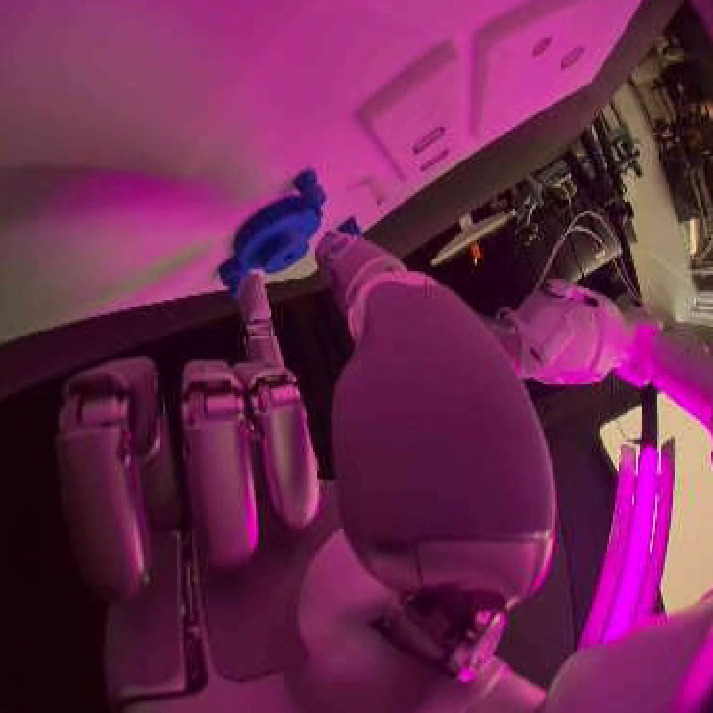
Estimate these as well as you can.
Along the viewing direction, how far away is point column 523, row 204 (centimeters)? 109.2
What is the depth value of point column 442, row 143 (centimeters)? 15.8
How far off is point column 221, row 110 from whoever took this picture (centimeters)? 6.1
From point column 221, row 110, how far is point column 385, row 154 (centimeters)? 11.3
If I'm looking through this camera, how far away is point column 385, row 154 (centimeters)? 14.7
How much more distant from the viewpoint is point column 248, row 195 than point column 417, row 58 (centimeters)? 3.2
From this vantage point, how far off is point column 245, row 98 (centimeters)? 6.3
